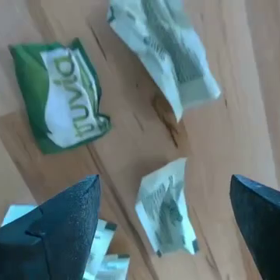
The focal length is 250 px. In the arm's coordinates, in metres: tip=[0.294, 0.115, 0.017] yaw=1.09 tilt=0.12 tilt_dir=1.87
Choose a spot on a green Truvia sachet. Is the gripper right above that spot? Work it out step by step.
Green Truvia sachet: pixel (66, 96)
Where the gripper would land: (162, 167)
Gap right in the image ≈ -0.044 m
Gap up in the image ≈ 0.035 m
Image right, in the arm's axes = (cos(yaw), sin(yaw)) = (cos(1.09), sin(1.09)) = (0.462, 0.887)
Image up, in the arm's axes = (-sin(yaw), cos(yaw)) = (-0.887, 0.462)
Move = gap right · image right + gap up · image up = -0.044 · (0.462, 0.887) + 0.035 · (-0.887, 0.462) = (-0.051, -0.023) m
New position = tip + move = (0.294, 0.115) + (-0.051, -0.023) = (0.243, 0.092) m
Distance to move = √((-0.051)² + (-0.023)²) = 0.056 m
Lined up (within 0.02 m)? 0.056 ≥ 0.02, so no
